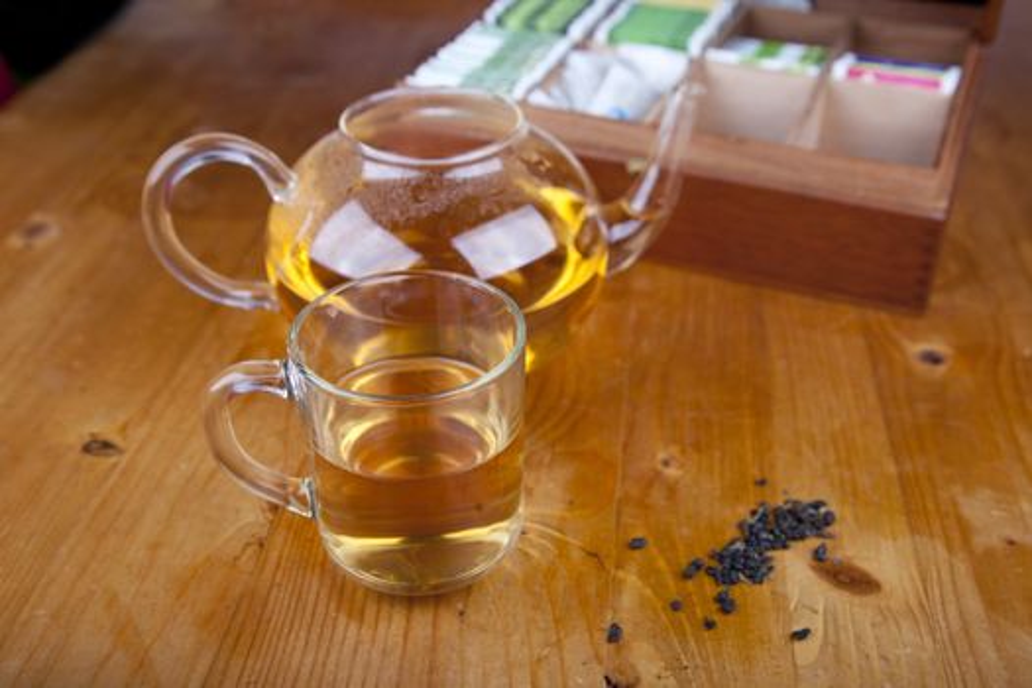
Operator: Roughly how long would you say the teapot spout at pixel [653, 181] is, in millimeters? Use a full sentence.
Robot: In real life, the teapot spout at pixel [653, 181] is about 88 millimeters long.
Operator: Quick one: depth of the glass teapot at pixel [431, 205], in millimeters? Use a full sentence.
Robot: The glass teapot at pixel [431, 205] is at a depth of 693 millimeters.
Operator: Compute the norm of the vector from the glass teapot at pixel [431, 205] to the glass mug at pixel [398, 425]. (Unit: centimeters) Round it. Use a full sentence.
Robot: A string stretched from the glass teapot at pixel [431, 205] to the glass mug at pixel [398, 425] would measure 11 centimeters.
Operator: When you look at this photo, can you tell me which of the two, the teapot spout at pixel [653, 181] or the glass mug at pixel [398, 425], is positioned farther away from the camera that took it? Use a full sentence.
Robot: Of the teapot spout at pixel [653, 181] and the glass mug at pixel [398, 425], the camera is farther from the teapot spout.
